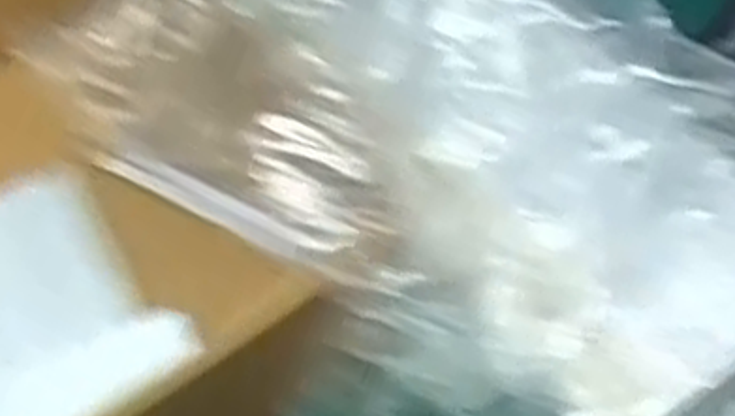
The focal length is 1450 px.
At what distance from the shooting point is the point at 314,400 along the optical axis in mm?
442

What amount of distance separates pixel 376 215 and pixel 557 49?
10.0 centimetres

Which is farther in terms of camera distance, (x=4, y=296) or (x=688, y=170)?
(x=4, y=296)

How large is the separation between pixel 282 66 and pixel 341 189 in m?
0.044

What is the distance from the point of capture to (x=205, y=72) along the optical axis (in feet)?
1.493

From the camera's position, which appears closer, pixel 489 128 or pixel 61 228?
pixel 489 128

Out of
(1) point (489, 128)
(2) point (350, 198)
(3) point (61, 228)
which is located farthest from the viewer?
(3) point (61, 228)

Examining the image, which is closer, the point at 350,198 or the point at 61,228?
the point at 350,198

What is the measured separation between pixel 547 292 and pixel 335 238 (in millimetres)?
79

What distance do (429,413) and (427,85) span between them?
0.113 meters

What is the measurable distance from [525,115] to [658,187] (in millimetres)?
51

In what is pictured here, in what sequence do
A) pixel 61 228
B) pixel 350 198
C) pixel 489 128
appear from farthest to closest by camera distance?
pixel 61 228 > pixel 489 128 > pixel 350 198

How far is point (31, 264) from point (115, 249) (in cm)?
5.0

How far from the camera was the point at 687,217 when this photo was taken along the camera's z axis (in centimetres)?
47.3

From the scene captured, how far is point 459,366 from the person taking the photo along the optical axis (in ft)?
1.450

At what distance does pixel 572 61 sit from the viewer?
0.485m

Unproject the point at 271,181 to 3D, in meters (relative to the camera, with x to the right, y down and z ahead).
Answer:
(-0.029, -0.008, 0.443)

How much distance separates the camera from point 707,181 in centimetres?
46.5

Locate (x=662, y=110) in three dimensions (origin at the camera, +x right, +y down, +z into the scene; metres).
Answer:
(0.096, -0.032, 0.467)

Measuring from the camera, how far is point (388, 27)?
487 millimetres

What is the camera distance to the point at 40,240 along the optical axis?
0.534 meters

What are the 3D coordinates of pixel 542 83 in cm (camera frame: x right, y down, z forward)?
(5.9, -4.2, 48.7)

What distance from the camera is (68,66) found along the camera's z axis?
46.3 centimetres
